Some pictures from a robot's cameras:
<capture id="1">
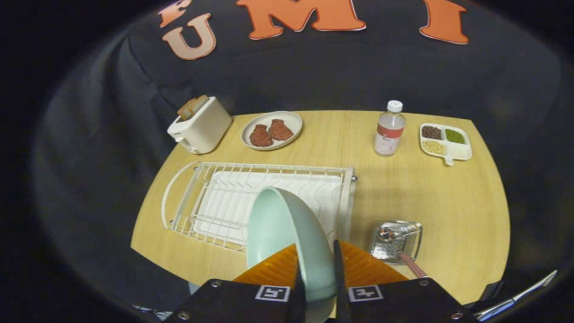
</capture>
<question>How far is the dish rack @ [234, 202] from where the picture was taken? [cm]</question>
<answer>49.6 cm.</answer>
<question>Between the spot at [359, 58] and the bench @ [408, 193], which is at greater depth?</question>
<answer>The spot at [359, 58].</answer>
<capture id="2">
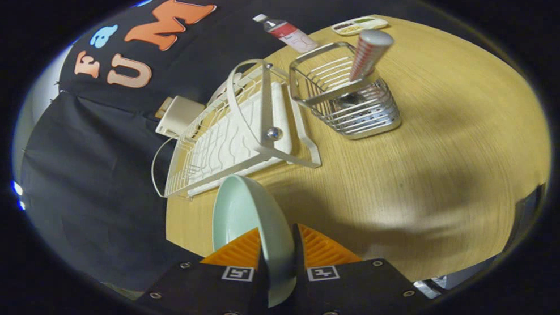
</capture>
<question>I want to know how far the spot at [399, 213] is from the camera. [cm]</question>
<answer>17.3 cm.</answer>
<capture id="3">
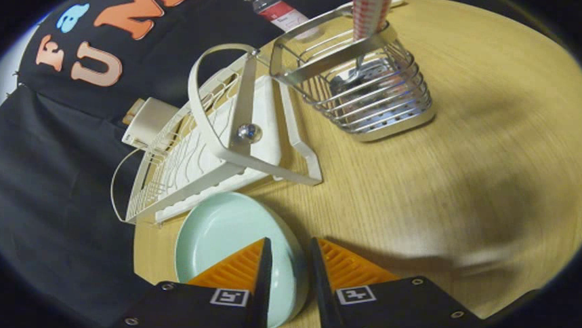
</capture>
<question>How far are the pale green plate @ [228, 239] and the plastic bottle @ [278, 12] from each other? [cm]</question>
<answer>42.7 cm.</answer>
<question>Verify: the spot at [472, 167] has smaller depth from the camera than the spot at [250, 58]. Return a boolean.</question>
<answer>True</answer>
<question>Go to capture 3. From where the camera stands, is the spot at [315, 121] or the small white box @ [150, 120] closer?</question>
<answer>The spot at [315, 121].</answer>
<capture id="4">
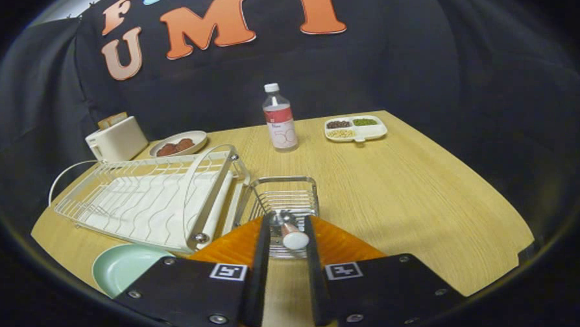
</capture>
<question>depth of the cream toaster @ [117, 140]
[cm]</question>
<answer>50.1 cm.</answer>
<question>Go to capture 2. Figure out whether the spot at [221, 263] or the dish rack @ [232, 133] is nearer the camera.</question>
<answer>The spot at [221, 263].</answer>
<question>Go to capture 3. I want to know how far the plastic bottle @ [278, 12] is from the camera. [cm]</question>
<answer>31.0 cm.</answer>
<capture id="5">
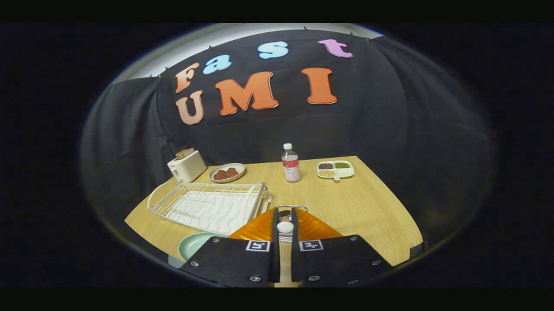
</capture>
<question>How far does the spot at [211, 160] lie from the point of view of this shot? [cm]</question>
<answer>88.7 cm.</answer>
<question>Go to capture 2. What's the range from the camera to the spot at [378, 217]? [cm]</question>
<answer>18.9 cm.</answer>
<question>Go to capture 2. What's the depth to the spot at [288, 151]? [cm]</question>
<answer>28.2 cm.</answer>
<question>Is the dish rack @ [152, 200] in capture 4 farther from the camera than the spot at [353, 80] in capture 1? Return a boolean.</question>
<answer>False</answer>
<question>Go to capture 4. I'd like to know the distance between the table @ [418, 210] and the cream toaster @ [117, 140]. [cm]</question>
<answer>78.6 cm.</answer>
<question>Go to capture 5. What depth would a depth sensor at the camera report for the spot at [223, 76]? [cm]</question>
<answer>63.3 cm.</answer>
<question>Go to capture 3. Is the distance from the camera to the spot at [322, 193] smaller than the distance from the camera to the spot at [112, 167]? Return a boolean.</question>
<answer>True</answer>
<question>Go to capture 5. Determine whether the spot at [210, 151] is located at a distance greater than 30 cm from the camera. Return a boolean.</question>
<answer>True</answer>
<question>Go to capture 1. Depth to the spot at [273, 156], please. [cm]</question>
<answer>56.5 cm.</answer>
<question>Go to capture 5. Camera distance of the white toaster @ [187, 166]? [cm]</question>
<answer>60.9 cm.</answer>
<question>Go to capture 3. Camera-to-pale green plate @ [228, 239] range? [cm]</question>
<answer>24.6 cm.</answer>
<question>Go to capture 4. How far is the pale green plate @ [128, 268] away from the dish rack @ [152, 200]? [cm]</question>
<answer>18.5 cm.</answer>
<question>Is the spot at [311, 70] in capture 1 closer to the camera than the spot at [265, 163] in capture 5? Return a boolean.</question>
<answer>True</answer>
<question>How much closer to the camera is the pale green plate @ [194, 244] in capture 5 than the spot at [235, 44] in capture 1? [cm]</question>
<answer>26.1 cm.</answer>
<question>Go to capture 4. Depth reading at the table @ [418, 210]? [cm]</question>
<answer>28.0 cm.</answer>
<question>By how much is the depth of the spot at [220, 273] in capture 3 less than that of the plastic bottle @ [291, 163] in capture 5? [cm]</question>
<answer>41.3 cm.</answer>
